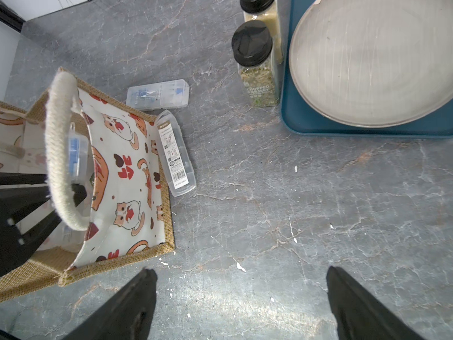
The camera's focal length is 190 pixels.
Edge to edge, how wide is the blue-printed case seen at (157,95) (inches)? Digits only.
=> 1.8
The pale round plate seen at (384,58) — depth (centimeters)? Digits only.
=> 24.5
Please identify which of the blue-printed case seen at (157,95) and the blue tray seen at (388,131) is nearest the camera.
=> blue tray
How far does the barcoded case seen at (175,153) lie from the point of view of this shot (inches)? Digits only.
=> 12.2
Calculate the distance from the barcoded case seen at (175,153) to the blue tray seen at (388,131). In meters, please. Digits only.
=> 0.302
